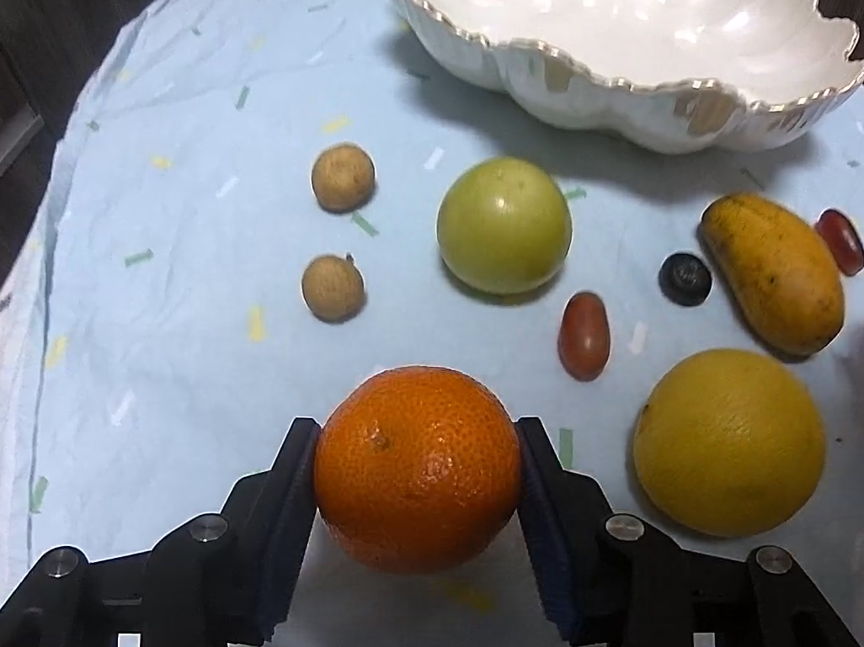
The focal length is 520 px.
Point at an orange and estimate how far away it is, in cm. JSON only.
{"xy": [418, 464], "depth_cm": 9.2}
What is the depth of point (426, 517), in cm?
8.9
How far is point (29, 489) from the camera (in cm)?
14.7
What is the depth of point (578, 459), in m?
0.151
